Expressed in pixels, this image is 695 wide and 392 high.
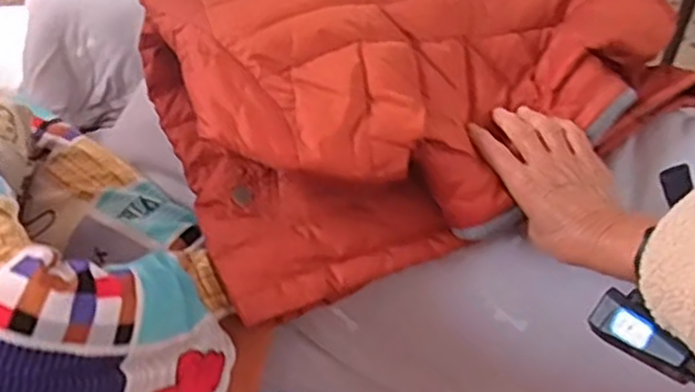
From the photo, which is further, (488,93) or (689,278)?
(488,93)

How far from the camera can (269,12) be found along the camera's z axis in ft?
1.85

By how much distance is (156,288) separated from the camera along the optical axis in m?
0.51

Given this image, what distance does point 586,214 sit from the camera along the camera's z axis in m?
0.51

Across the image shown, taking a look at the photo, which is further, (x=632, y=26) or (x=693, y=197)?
(x=632, y=26)

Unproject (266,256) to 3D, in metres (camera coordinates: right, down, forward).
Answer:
(-0.060, 0.045, 0.561)

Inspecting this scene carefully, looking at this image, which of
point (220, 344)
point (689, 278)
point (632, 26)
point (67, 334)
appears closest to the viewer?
point (689, 278)

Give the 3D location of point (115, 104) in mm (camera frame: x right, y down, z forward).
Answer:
(-278, -112, 893)

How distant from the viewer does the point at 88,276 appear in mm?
463

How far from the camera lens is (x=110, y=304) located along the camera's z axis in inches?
18.28

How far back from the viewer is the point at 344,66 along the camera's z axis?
0.54 m

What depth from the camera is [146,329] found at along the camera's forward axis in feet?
1.60

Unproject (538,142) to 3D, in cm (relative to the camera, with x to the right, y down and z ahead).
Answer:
(15.1, -4.3, 56.1)

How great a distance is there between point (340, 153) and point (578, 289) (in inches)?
8.83

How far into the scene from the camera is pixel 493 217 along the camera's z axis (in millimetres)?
545

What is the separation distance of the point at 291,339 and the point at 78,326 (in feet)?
0.86

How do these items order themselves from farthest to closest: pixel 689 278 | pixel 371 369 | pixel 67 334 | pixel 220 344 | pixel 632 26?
pixel 371 369 → pixel 632 26 → pixel 220 344 → pixel 67 334 → pixel 689 278

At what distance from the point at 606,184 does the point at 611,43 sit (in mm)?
149

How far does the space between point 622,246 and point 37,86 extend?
2.257 feet

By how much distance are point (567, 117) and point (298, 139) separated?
0.23 meters

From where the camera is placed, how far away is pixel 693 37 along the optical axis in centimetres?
162.0

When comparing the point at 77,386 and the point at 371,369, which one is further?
the point at 371,369

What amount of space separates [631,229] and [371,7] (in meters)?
0.27
